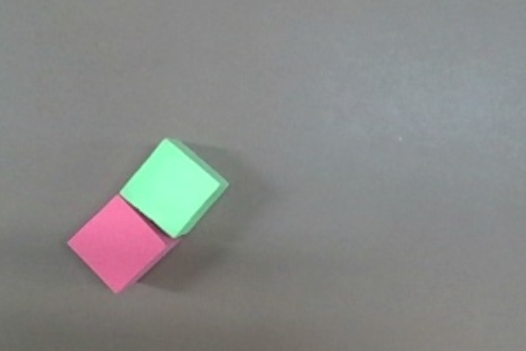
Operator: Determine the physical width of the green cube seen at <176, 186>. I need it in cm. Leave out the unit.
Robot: 6.3
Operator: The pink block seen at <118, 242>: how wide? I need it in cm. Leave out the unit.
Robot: 6.2
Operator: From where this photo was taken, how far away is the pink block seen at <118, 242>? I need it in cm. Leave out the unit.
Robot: 55.0
